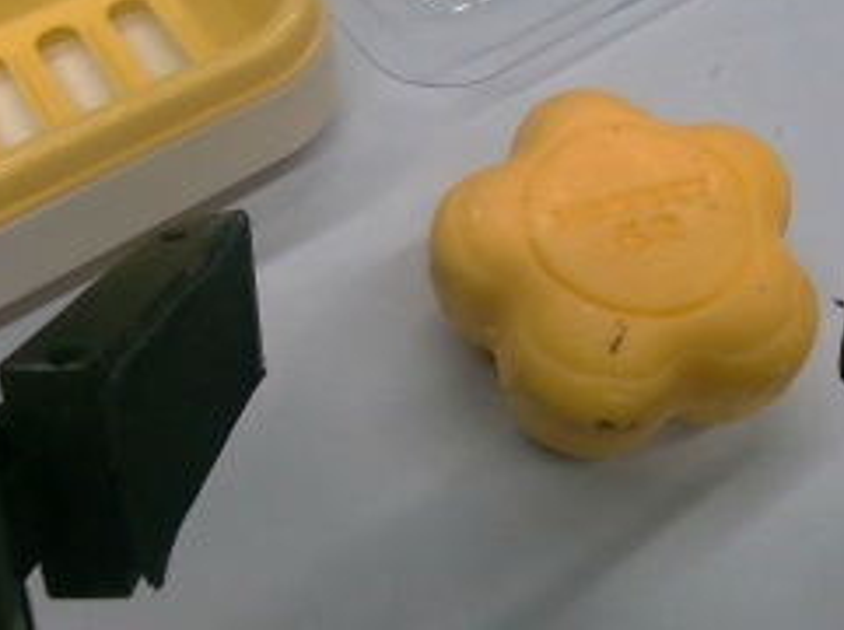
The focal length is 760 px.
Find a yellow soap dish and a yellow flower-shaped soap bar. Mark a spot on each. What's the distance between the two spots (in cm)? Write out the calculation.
Yellow soap dish: at (29, 43), depth: about 17.8 cm
Yellow flower-shaped soap bar: at (618, 274), depth: about 11.6 cm
Offset across the image: about 13.6 cm
Depth offset = 17.8 - 11.6 = 6.2 cm
Total distance = sqrt(offset across the image^2 + depth offset^2) = sqrt(13.6^2 + 6.2^2) = 14.9 cm
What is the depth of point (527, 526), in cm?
12.8
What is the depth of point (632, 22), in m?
0.20
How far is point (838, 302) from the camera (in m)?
0.15
